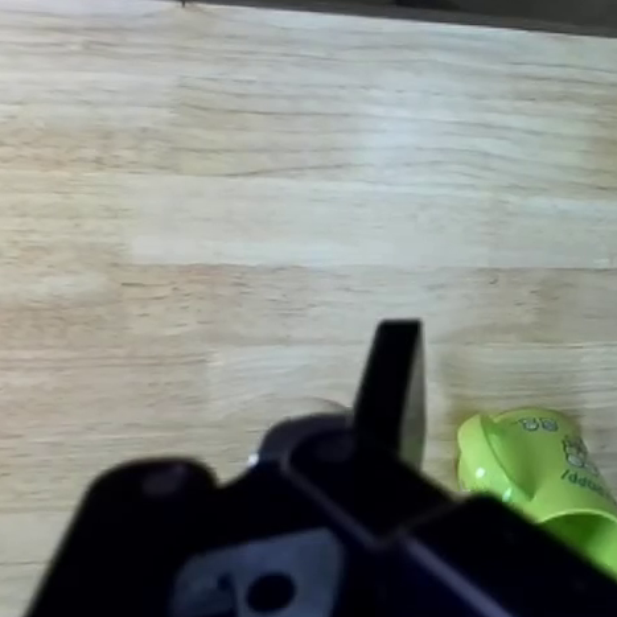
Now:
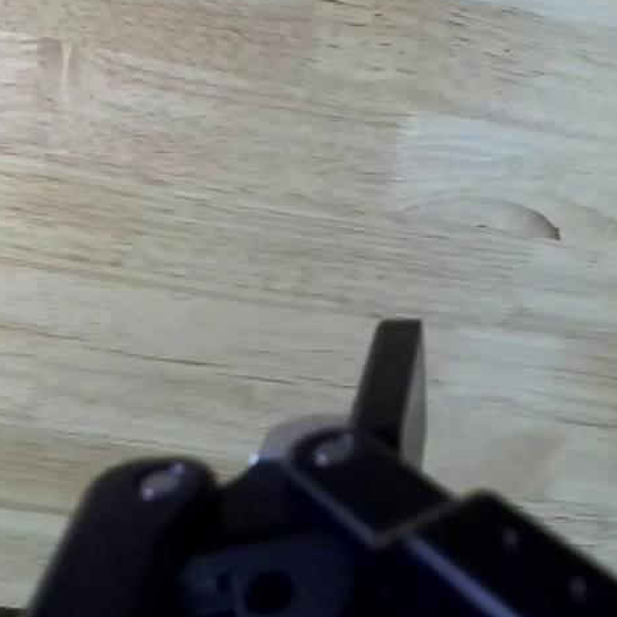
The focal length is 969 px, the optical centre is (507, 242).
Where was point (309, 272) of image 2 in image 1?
hidden
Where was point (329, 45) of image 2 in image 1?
[139, 315]
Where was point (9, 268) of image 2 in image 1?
out of view
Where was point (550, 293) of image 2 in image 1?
hidden
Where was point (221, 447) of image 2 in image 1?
hidden
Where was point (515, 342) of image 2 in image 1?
hidden
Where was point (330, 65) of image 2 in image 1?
[142, 329]
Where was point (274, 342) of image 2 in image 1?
hidden
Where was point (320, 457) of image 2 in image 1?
on the gripper
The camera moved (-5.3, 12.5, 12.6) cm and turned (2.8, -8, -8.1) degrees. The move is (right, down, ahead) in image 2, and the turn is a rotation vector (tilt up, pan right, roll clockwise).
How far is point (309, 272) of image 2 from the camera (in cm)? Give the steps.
Match in image 1: hidden, so can't triangulate
Depth ≈ 45.5 cm
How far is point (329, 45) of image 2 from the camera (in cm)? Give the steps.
Match in image 1: (139, 315)
Lens distortion: small
With the camera's turn undone = (139, 315) rotated by (-2.8, 8, 8.1) degrees = (276, 317)
Parallax in y = 317 - 45 = 272 px
Pixels from centre = 317 - 242 = 75 px
Depth = (focal length · move down - pixels from centre · move ahead) / parallax = (969 · 12.5 - 75 · 12.6) / 272 = (12112.5 - 945) / 272 = 11167.5 / 272 = 41.1 cm
